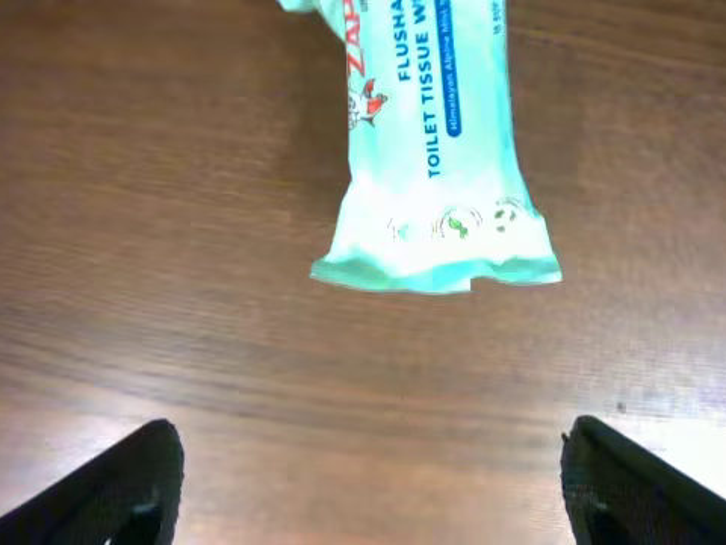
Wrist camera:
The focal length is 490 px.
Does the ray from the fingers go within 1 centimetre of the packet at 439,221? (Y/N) N
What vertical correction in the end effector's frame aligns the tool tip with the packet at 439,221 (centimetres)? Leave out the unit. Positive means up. 2.2
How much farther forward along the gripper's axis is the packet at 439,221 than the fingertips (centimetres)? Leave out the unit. 6.7
